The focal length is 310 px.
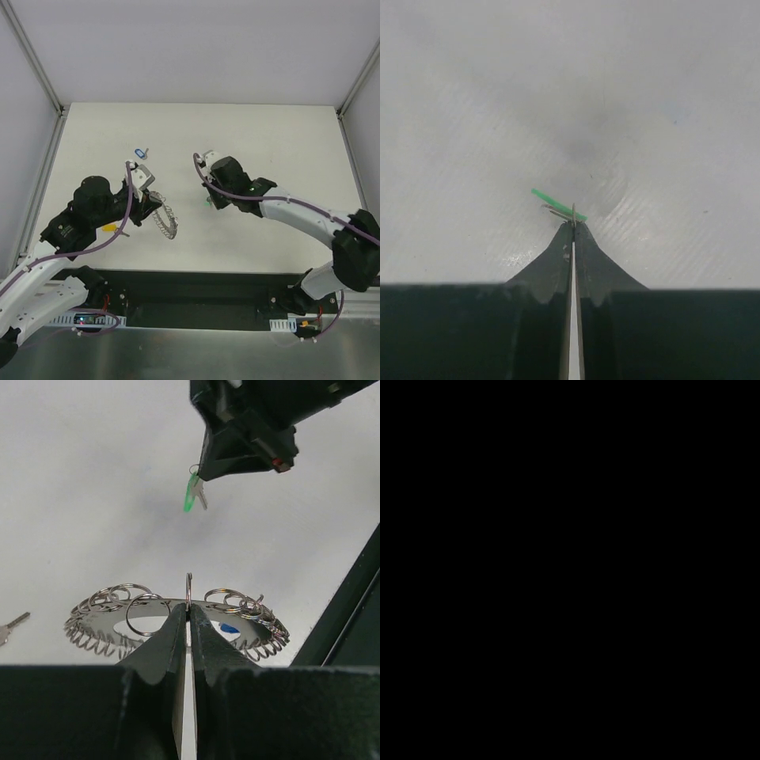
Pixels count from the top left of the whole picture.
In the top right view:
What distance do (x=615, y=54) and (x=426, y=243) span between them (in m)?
0.215

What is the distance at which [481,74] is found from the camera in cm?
24.1

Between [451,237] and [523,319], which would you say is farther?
[451,237]

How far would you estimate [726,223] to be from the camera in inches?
9.89

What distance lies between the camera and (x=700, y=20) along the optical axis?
236 mm

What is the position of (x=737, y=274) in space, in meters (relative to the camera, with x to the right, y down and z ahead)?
(0.142, 0.071, 0.256)

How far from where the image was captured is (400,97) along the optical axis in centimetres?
24.3

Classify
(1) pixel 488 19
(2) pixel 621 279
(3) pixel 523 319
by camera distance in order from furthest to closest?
(1) pixel 488 19
(2) pixel 621 279
(3) pixel 523 319

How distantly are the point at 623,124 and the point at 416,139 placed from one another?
6.48 inches

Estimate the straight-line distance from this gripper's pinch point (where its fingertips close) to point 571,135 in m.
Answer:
0.115

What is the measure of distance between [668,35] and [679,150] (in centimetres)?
8.9

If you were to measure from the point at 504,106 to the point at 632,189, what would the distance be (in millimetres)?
121

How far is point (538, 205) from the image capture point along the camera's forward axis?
25.1 centimetres

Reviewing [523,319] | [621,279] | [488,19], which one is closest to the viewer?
[523,319]

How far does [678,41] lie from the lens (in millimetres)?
238

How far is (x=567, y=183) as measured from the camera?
0.249m

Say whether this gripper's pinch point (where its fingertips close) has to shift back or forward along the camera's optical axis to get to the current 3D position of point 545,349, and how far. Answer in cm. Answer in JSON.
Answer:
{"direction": "back", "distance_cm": 9.6}

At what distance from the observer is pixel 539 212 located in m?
0.252

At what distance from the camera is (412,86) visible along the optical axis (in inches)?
9.54

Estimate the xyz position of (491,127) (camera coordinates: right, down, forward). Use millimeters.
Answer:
(-62, -50, 245)

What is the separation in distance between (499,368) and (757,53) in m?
0.288

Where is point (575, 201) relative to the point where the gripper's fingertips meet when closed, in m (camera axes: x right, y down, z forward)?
(0.002, -0.010, 0.101)

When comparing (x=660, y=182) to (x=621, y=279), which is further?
(x=660, y=182)

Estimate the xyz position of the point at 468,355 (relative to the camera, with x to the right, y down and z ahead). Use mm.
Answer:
(-10, 16, 29)

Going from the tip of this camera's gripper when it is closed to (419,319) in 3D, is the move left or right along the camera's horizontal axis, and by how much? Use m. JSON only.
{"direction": "left", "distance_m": 0.017}

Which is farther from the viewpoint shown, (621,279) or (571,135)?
(571,135)

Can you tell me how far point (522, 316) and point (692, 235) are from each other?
0.802 ft
